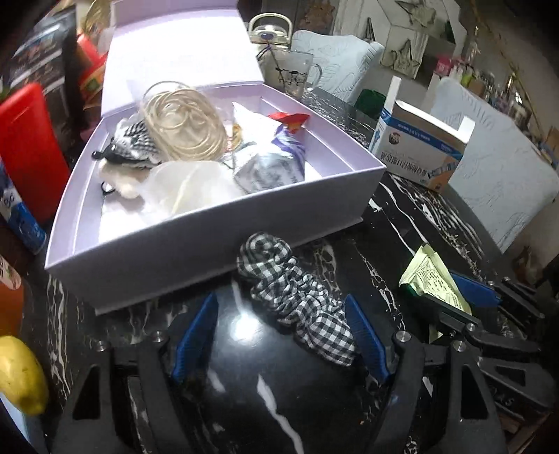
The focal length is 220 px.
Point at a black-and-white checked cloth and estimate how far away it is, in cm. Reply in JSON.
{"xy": [299, 301], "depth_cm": 10.8}
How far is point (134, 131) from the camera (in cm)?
13.1
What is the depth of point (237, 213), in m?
0.100
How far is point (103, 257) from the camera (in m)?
0.075
